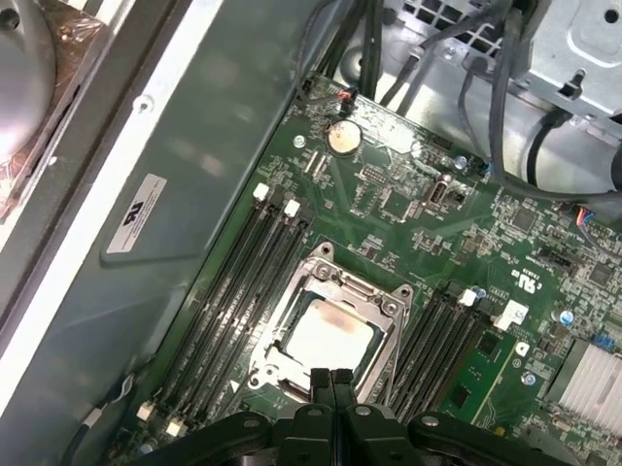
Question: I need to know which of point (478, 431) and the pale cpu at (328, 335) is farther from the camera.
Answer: pale cpu at (328, 335)

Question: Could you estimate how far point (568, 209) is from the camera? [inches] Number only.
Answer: 9.3

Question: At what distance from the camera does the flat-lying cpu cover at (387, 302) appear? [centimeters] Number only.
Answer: 23.3

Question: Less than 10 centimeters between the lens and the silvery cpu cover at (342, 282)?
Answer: no

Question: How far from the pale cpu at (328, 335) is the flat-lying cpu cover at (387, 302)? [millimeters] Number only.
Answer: 40

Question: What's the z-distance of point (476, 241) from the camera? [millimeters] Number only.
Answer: 238

